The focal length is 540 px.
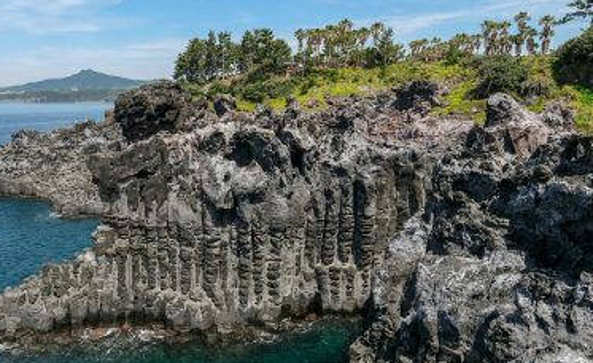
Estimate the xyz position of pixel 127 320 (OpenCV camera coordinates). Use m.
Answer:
(-13.57, 11.17, 42.34)

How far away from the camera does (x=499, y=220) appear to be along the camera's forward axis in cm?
3062

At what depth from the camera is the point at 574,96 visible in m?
76.5

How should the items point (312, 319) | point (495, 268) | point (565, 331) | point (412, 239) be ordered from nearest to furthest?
point (565, 331) → point (495, 268) → point (412, 239) → point (312, 319)

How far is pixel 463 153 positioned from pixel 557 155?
987 centimetres

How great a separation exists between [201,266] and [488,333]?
24.3 meters

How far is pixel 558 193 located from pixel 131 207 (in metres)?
30.3

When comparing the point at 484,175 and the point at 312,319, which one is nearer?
the point at 484,175

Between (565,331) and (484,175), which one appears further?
(484,175)

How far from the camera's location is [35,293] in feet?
134

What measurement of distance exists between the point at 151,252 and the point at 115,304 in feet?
16.4

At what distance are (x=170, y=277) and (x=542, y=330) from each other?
1103 inches

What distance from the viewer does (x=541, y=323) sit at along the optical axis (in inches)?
988

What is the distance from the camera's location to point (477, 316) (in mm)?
27532

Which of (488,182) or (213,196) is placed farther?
(213,196)

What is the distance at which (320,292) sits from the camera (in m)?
45.0

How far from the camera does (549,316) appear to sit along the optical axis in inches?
987

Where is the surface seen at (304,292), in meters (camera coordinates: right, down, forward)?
(0.51, 9.03, 44.52)

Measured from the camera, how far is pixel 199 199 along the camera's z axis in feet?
141

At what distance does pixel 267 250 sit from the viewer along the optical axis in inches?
1717

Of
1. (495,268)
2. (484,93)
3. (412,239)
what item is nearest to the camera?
(495,268)

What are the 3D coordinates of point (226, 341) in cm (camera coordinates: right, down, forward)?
(-540, 1212, 4075)

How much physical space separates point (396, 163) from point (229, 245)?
15.3 metres
